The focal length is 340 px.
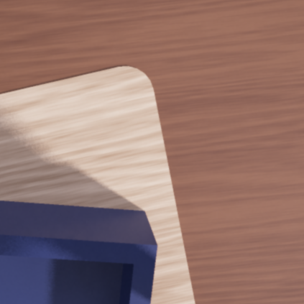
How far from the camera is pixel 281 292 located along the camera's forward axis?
0.575 feet

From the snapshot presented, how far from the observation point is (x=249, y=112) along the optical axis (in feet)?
0.509

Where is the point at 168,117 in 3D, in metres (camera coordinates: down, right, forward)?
(-0.015, 0.007, 0.150)

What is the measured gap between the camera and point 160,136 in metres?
0.150

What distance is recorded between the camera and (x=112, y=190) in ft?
0.497

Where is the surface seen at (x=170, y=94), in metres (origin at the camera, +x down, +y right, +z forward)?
(-0.025, 0.008, 0.148)

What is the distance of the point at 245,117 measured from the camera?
0.510ft

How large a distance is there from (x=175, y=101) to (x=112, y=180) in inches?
1.74

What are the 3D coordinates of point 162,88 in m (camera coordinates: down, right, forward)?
(-0.028, 0.004, 0.147)

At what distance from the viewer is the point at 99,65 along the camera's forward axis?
0.141 metres

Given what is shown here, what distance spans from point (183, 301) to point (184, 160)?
7.0 centimetres

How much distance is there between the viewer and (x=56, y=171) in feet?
0.479

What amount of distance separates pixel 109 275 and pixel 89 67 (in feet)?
0.310

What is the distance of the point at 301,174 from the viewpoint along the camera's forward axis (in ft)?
0.540

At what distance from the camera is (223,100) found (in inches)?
6.00
